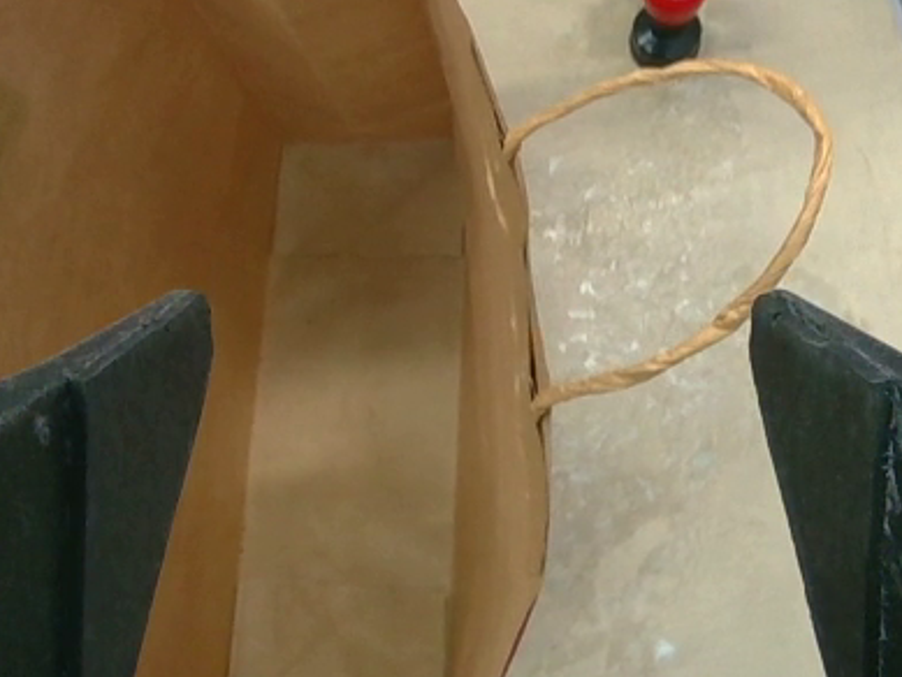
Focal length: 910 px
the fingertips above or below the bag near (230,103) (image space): below
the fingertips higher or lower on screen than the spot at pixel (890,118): lower
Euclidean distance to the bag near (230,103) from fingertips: 33.5 cm
